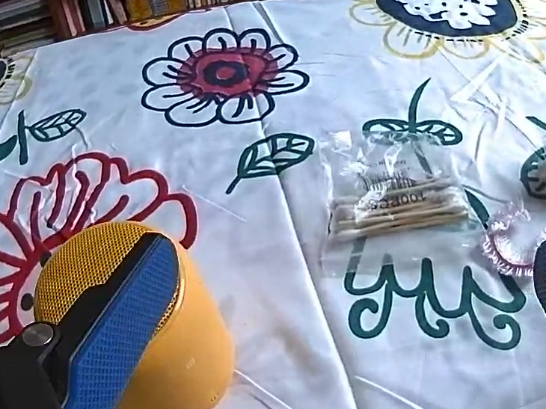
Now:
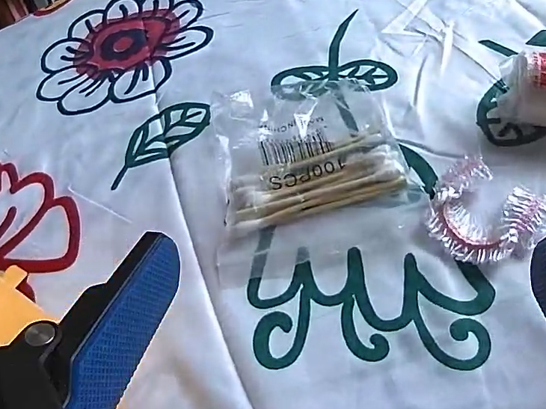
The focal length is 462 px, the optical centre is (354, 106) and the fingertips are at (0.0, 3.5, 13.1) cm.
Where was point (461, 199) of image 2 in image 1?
[507, 231]
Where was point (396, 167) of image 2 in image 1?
[462, 204]
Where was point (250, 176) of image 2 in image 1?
[350, 198]
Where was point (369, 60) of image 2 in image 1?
[441, 121]
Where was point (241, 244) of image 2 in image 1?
[340, 246]
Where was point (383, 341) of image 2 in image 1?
[445, 324]
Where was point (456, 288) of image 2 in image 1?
[499, 293]
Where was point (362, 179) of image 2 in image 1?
[436, 209]
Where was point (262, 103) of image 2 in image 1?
[357, 143]
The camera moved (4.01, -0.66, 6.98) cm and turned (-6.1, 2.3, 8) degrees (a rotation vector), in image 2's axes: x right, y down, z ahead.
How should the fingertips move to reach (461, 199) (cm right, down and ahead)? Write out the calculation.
In image 1: (507, 231)
Lens distortion: too large to triangulate
Depth by eye ≈ 19.6 cm
Right of the camera ≈ 4.7 cm
Down from the camera ≈ 4.1 cm
From the fingertips = (right, down, depth) - fingertips = (4.7, 4.1, 19.6) - (0.0, 3.5, 13.1) = (4.7, 0.6, 6.5) cm
Is that point where the fingertips would close? no
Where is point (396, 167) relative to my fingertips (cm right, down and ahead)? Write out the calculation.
In image 1: (462, 204)
Lens distortion: too large to triangulate
Depth by eye ≈ 20.2 cm
Right of the camera = (x - centre x) × depth / focal length = (396 - 354) × 20.2 / 462 = 1.8 cm
Down from the camera = (y - centre y) × depth / focal length = (167 - 106) × 20.2 / 462 = 2.7 cm
From the fingertips = (right, down, depth) - fingertips = (1.8, 2.7, 20.2) - (0.0, 3.5, 13.1) = (1.8, -0.8, 7.1) cm
Is that point where the fingertips would close? no
